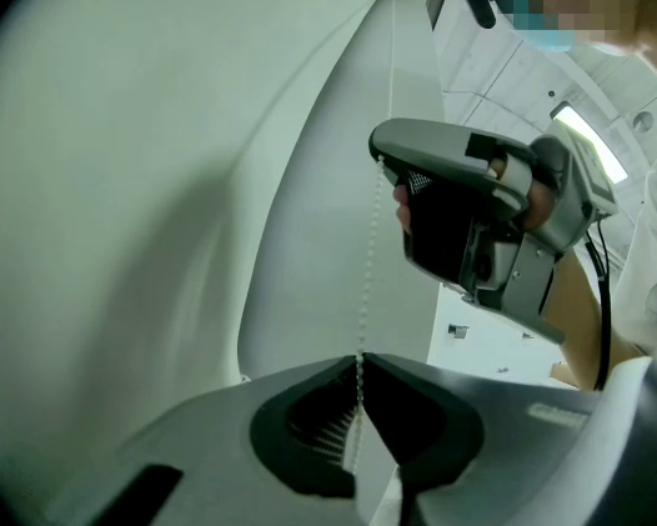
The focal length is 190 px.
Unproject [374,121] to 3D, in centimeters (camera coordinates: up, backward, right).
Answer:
(19.5, -21.9, 5.8)

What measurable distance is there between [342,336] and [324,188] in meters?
0.163

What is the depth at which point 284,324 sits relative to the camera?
0.187 m

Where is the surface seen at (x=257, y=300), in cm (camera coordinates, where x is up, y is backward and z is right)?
(-3.9, -19.2, -7.4)

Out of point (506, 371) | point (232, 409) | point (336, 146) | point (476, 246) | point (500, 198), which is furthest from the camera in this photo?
point (506, 371)

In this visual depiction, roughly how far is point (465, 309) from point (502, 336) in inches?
22.37

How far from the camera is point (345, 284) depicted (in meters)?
0.191

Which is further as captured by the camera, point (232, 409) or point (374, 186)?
point (374, 186)

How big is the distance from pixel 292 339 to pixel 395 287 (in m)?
0.118

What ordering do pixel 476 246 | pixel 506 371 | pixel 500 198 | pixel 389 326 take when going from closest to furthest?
pixel 500 198, pixel 476 246, pixel 389 326, pixel 506 371

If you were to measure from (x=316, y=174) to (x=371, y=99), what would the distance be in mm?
159

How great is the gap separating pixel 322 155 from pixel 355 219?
92 mm

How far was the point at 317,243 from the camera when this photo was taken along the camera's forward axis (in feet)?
0.651

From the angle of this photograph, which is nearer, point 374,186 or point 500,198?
point 500,198

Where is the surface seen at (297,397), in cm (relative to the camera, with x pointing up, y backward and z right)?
(-5.1, -6.2, -1.3)

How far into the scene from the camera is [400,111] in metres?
0.223

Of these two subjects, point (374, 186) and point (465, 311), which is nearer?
point (374, 186)

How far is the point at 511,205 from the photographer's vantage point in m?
0.074

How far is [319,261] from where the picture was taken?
0.641 feet

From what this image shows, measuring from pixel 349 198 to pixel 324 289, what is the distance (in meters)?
0.105

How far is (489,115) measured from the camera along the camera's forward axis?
994mm

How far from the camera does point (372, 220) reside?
199mm

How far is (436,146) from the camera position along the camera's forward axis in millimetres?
79
